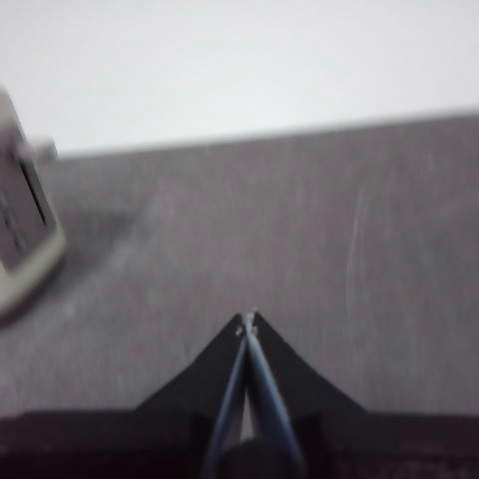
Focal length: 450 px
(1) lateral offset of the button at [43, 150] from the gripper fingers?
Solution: Around 16.7 cm to the left.
